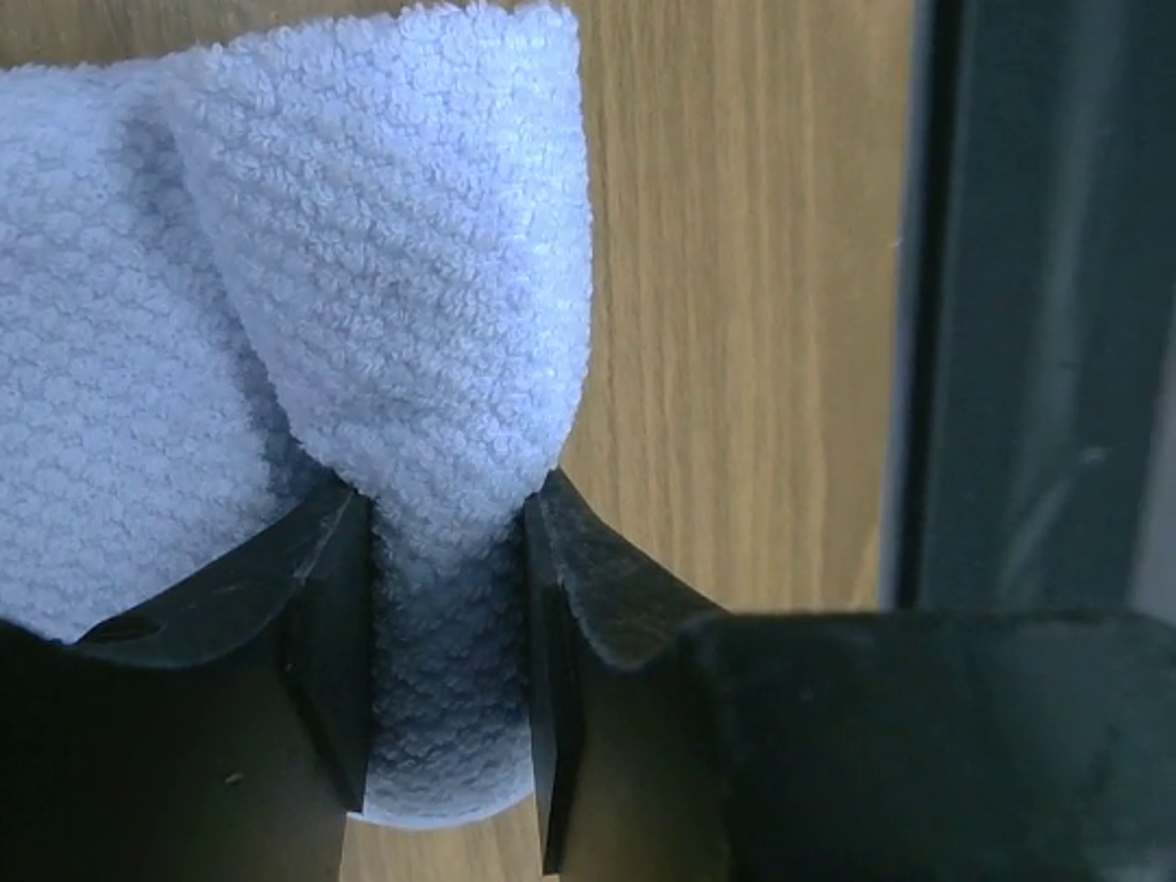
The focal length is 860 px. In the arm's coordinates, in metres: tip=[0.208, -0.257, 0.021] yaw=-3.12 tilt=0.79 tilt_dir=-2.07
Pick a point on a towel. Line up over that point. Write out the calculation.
Towel: pixel (103, 303)
Going straight down, the gripper lands at: (422, 443)
Gap right in the picture ≈ -0.053 m
Gap up in the picture ≈ 0.032 m
Picture right, in the arm's axes = (cos(yaw), sin(yaw)) = (cos(-3.12), sin(-3.12)) = (-1.000, -0.022)
Picture up, in the arm's axes = (-sin(yaw), cos(yaw)) = (0.022, -1.000)
Move = gap right × picture right + gap up × picture up = -0.053 × (-1.000, -0.022) + 0.032 × (0.022, -1.000) = (0.054, -0.031) m
Goal = tip + move = (0.208, -0.257) + (0.054, -0.031) = (0.262, -0.288) m
Distance to move = √(0.054² + (-0.031)²) = 0.062 m
Lined up to begin with (within 0.02 m)? 0.062 ≥ 0.02, so no
